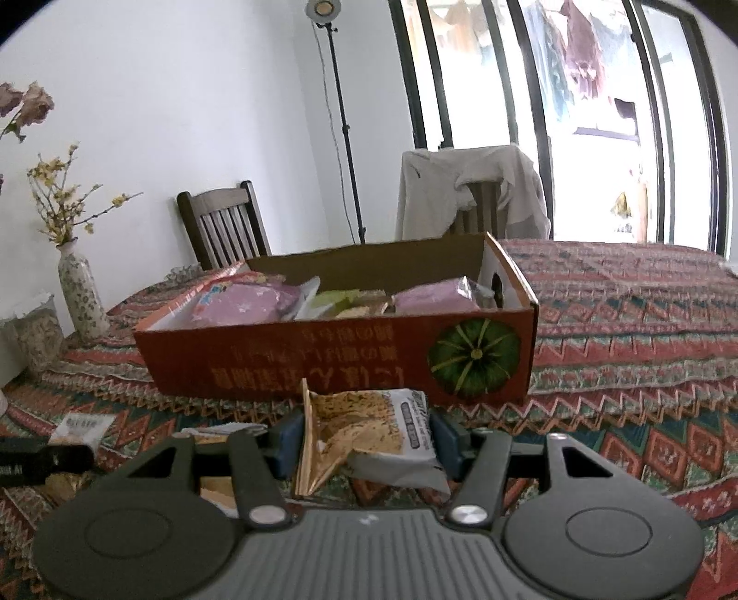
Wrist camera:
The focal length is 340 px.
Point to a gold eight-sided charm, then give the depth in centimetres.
not in the image
Estimate the distance between the camera and the pale garment at pixel (440, 189). Measure in centimetres. Just the number.
110.1
what is the distance from camera to the surface at (492, 225) minus the distance to the orange cardboard box at pixel (332, 365)
Measure in centimetres. Just the number.
87.8
